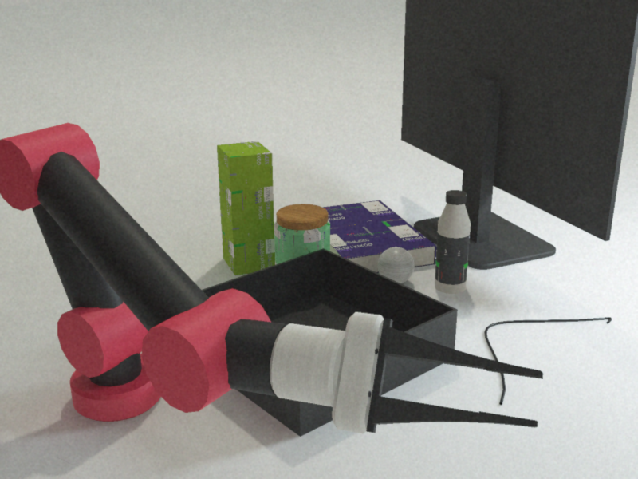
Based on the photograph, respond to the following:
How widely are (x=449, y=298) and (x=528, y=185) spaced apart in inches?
8.90

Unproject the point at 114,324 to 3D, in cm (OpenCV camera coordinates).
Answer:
(-22.5, 9.4, 88.1)

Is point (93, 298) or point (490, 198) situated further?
point (490, 198)

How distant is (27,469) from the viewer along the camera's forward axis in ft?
2.730

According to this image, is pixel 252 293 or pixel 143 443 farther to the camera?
pixel 252 293

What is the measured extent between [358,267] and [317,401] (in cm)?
49.6

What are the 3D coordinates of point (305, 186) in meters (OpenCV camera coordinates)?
(-0.029, -0.111, 1.679)

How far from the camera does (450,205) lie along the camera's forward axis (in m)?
1.168

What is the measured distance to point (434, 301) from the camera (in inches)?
40.59

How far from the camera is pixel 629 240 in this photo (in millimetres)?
1396

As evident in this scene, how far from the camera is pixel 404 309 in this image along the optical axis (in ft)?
3.540

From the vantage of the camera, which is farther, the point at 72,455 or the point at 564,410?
the point at 564,410

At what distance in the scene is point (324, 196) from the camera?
1.617m

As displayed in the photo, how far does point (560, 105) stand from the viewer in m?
1.153

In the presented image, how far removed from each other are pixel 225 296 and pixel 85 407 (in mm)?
302

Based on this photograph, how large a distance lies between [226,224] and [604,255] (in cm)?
63.1

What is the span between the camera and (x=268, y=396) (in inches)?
35.95
